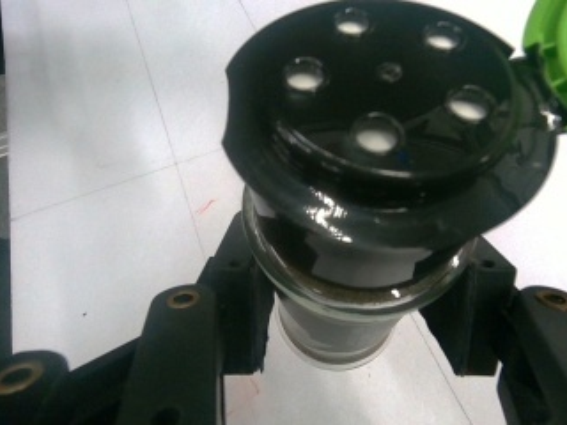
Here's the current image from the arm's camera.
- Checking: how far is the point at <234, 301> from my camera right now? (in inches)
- The camera is 3 in from the point at <234, 301>.
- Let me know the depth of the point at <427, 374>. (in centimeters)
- Approximately 18 cm.
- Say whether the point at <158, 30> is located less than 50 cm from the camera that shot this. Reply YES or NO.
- YES.
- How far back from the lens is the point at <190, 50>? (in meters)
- The camera is 0.31 m from the point at <190, 50>.
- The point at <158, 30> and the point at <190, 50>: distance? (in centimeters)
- The distance is about 4 cm.
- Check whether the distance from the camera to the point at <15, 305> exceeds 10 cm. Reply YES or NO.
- YES.
